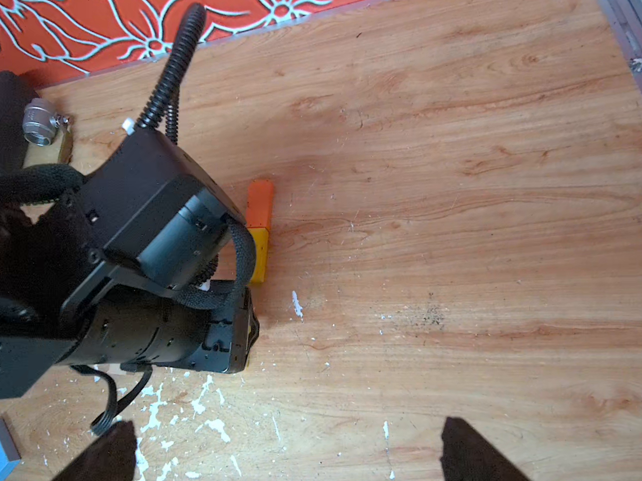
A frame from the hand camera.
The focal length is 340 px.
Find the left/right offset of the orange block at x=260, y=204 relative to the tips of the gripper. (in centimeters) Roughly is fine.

Left by 4 centimeters

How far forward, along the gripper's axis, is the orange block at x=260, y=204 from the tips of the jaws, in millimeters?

Approx. 328 millimeters

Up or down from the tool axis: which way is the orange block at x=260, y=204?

Down

